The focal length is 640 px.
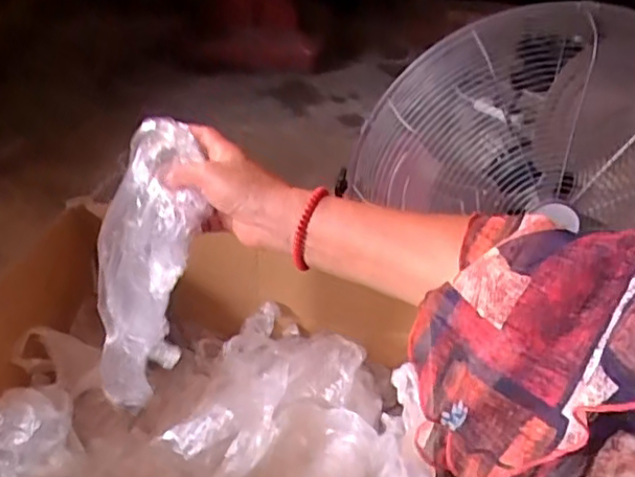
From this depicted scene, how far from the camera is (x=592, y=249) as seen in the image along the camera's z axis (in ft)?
1.089

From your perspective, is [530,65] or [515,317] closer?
[515,317]

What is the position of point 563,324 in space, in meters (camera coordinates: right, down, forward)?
(0.130, 0.046, 0.340)

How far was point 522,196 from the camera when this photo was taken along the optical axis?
921 millimetres

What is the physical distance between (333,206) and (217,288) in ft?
1.385

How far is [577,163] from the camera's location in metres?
0.982

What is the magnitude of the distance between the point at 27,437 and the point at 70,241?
9.57 inches

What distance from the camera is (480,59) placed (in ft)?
2.683

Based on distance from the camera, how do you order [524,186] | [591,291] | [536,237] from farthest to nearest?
[524,186]
[536,237]
[591,291]

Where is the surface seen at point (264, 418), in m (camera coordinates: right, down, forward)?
(-0.056, 0.190, 0.678)

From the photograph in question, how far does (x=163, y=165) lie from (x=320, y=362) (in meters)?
0.331

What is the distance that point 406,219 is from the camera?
42.3 cm

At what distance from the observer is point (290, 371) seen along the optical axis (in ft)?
2.442

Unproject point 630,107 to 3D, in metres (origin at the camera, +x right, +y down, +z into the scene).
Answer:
(0.479, -0.201, 0.976)

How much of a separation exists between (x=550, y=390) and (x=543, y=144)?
2.019ft

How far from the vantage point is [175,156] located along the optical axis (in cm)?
52.8

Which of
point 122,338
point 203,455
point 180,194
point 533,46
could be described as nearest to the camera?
point 180,194

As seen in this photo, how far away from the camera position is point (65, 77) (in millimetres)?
1815

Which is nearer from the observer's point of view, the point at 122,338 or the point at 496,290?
the point at 496,290

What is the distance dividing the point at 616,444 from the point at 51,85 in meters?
1.821

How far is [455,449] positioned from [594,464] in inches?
3.06

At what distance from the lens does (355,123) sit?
1.970 m

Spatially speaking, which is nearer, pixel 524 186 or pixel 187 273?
pixel 187 273
